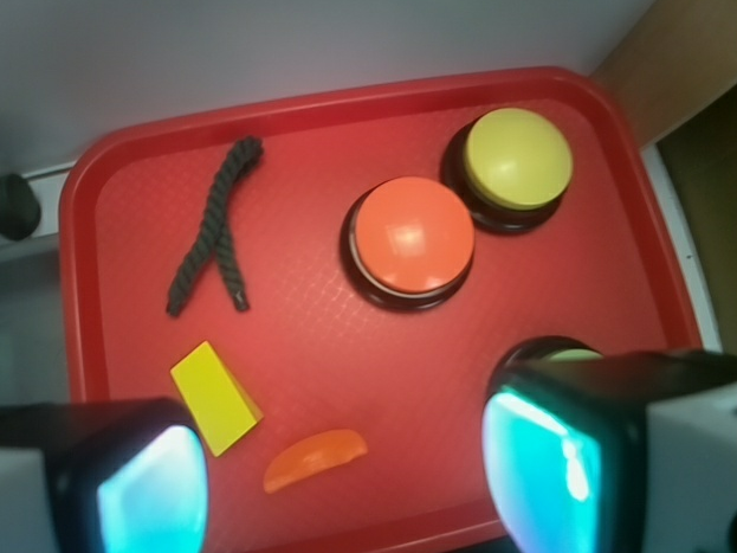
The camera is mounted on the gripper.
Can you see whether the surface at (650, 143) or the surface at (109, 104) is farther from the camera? surface at (650, 143)
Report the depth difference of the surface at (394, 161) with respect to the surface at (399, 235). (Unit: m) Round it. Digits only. 0.05
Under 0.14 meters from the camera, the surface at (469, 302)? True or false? False.
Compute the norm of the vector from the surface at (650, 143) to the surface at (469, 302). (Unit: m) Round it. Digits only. 0.18
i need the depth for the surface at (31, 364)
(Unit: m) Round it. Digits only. 0.24
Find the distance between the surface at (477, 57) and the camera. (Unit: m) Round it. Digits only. 0.27
